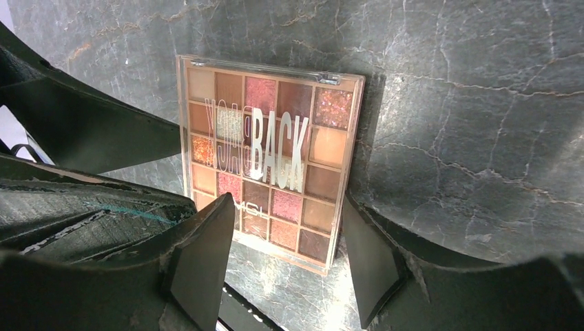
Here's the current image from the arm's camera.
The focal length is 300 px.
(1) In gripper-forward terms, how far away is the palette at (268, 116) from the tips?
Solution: It's 3.1 cm.
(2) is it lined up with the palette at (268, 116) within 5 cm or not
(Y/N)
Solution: Y
